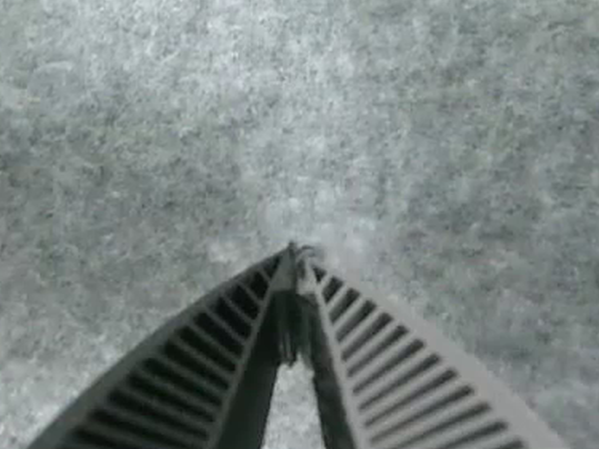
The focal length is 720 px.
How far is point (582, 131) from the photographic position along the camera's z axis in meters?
0.15

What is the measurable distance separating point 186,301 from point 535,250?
0.252 ft

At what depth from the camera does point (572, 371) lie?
0.497 ft

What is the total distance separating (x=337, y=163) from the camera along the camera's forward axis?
15.8cm

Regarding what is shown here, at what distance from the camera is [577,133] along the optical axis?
15.2 cm

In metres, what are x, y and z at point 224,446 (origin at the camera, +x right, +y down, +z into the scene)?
(-0.009, 0.027, 0.092)

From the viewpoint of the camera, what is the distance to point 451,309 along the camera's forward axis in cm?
15.5

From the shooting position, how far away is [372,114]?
0.16 meters

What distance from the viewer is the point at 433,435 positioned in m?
0.08

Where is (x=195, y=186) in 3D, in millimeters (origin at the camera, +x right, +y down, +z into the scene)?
(-23, -9, 162)

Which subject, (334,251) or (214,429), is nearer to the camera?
(214,429)

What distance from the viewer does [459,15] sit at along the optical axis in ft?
0.51

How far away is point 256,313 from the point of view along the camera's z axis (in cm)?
11.8

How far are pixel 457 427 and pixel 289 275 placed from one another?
4.9 centimetres

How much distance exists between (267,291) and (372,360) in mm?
28

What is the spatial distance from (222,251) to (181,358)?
59mm

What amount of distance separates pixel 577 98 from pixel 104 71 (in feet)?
0.35

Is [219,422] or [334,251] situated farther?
[334,251]

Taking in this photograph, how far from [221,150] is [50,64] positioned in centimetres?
4.6

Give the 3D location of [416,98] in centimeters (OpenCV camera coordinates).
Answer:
(2.6, -2.8, 15.6)
